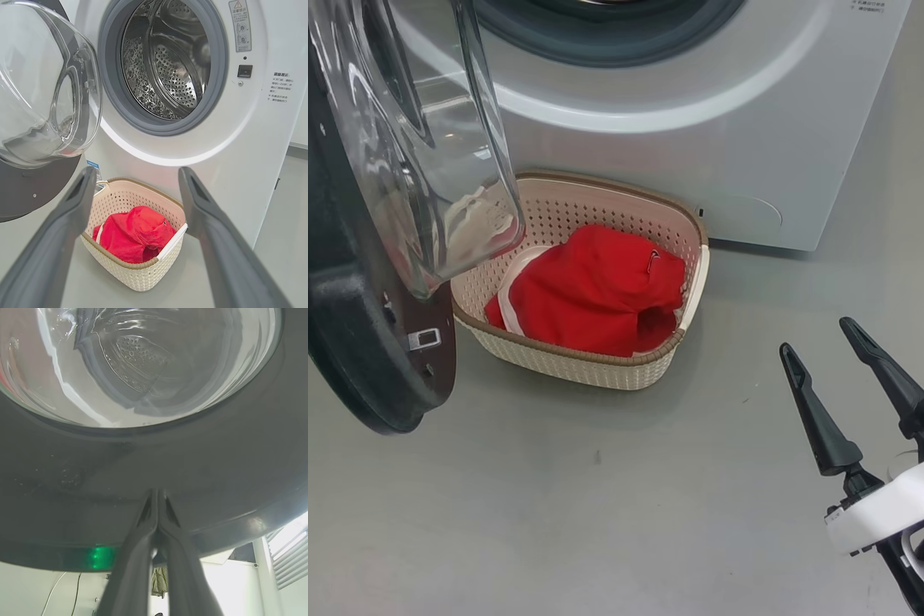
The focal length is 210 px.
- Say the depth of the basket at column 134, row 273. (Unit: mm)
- Around 351 millimeters.
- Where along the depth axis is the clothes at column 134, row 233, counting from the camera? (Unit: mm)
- I'd estimate 409 millimeters.
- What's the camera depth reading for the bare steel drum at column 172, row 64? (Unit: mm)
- I'd estimate 398 millimeters.
